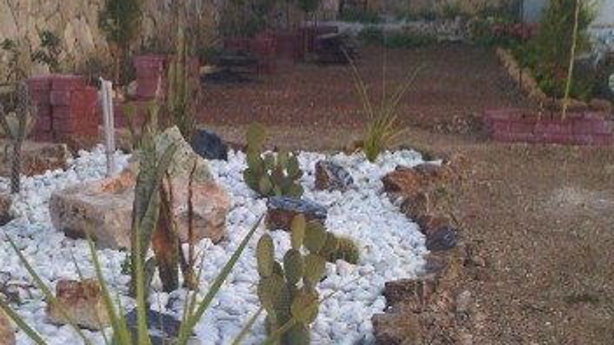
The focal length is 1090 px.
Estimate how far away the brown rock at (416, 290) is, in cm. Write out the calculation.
Endpoints: (383, 296), (458, 280)
Physical size ≈ 26.4 cm
Size in pixels = √((458 − 383)² + (296 − 280)²) = 77 px
Distance from the camera = focal length × physical size ÷ size in pixels = 1090 × 26.4 ÷ 77 = 373.7 cm
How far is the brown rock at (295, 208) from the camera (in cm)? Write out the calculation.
Endpoints: (266, 213), (327, 213)
Physical size ≈ 26.8 cm
Size in pixels = 327 − 266 = 61 px
Distance from the camera = focal length × physical size ÷ size in pixels = 1090 × 26.8 ÷ 61 = 478.9 cm
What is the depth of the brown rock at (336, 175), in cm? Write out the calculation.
Endpoints: (314, 178), (353, 178)
Physical size ≈ 21.0 cm
Size in pixels = 353 − 314 = 39 px
Distance from the camera = focal length × physical size ÷ size in pixels = 1090 × 21.0 ÷ 39 = 586.9 cm
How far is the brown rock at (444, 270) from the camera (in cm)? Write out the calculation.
Endpoints: (425, 267), (464, 267)
Physical size ≈ 15.1 cm
Size in pixels = 464 − 425 = 39 px
Distance from the camera = focal length × physical size ÷ size in pixels = 1090 × 15.1 ÷ 39 = 422.0 cm
